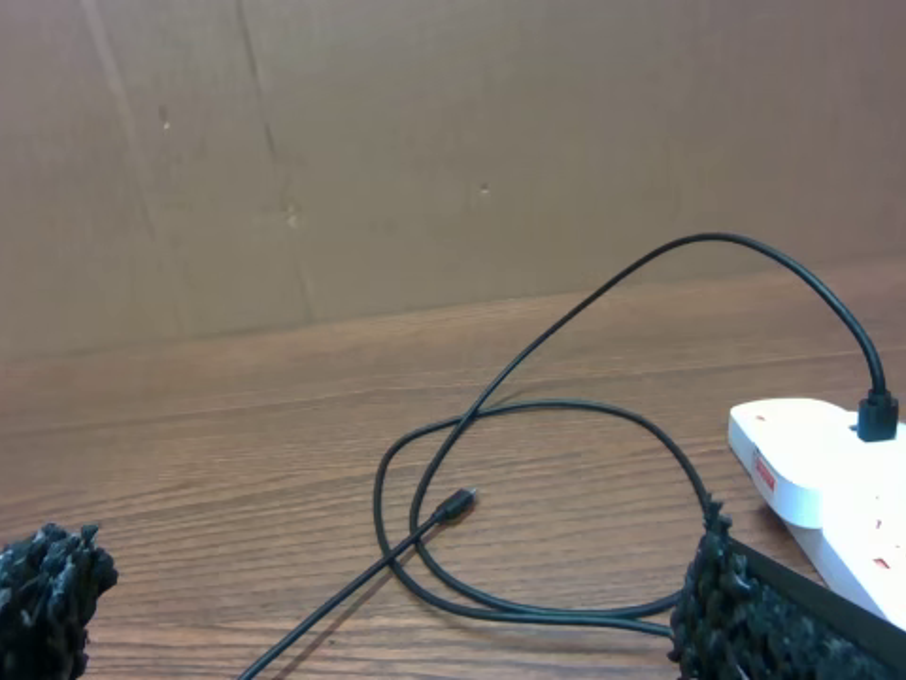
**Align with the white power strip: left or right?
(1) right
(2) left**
1

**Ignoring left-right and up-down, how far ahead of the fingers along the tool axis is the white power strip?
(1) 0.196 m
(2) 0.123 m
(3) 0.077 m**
2

